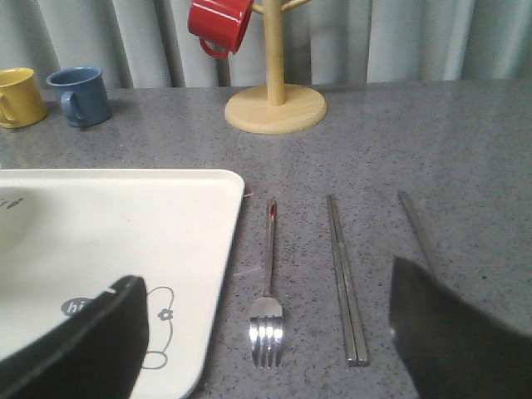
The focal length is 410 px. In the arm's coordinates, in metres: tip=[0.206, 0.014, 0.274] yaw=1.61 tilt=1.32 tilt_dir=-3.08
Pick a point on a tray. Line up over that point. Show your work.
Tray: at (80, 229)
Where the gripper would land: below the image
Error right in the image ≈ -0.201 m
Error up in the image ≈ 0.233 m
Image right, in the arm's axes = (cos(yaw), sin(yaw)) = (cos(1.61), sin(1.61)) = (-0.039, 0.999)
Image up, in the arm's axes = (-sin(yaw), cos(yaw)) = (-0.999, -0.039)
Move = error right × image right + error up × image up = -0.201 × (-0.039, 0.999) + 0.233 × (-0.999, -0.039) = (-0.225, -0.210) m
New position = tip + move = (0.206, 0.014) + (-0.225, -0.210) = (-0.019, -0.196) m
Distance to move = √((-0.225)² + (-0.210)²) = 0.308 m
Already lined up (within 0.02 m)? 0.308 ≥ 0.02, so no
